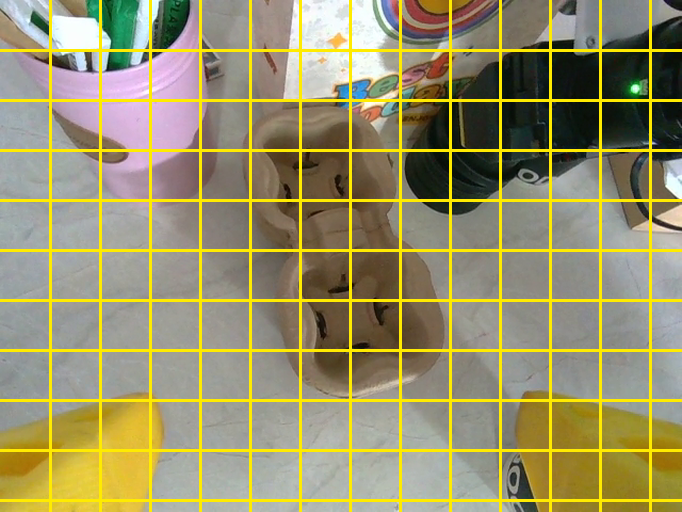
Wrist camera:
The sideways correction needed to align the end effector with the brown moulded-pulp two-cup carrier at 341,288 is 5 millimetres right.
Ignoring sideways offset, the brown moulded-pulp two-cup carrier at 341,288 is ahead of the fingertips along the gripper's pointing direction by 214 millimetres.
